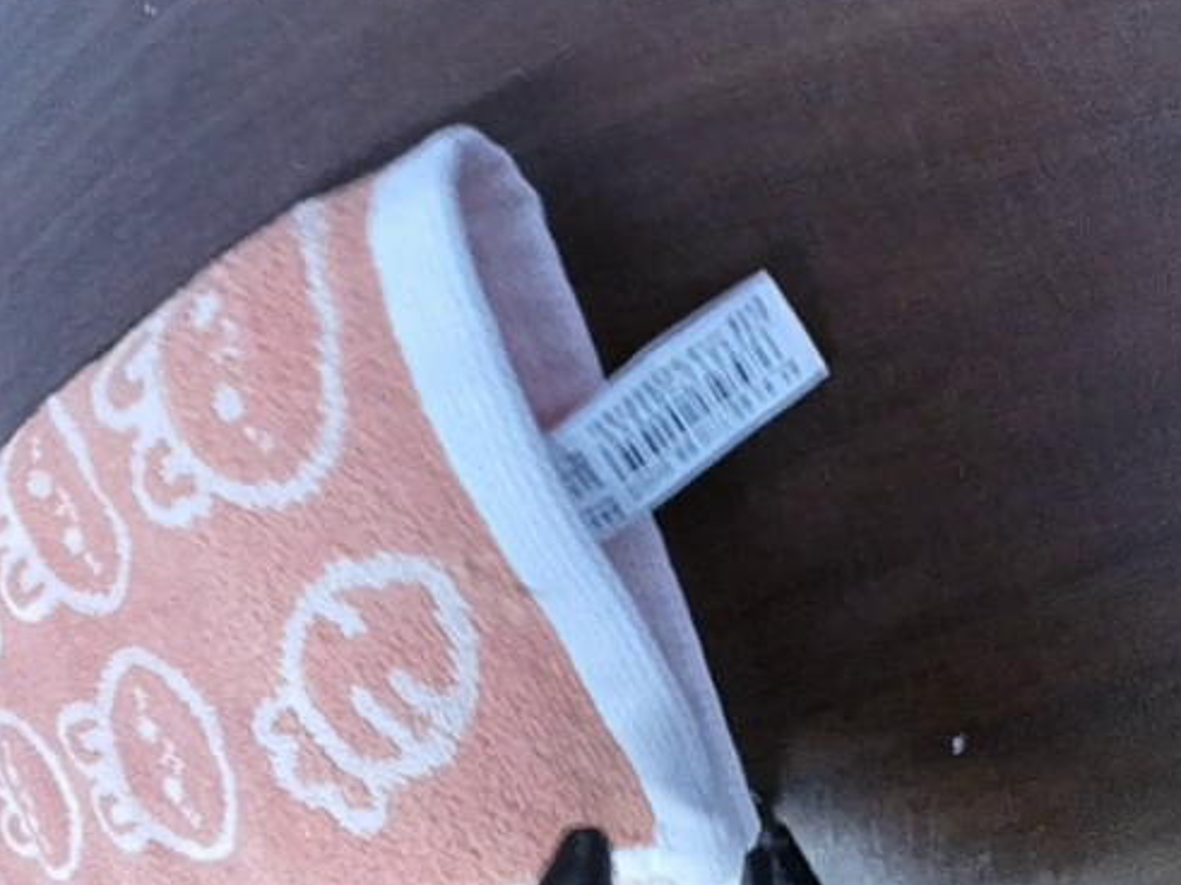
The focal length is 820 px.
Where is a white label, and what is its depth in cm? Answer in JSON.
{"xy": [739, 361], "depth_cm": 10.2}
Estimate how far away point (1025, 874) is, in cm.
10.1
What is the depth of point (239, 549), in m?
0.12
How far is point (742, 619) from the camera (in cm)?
11.2
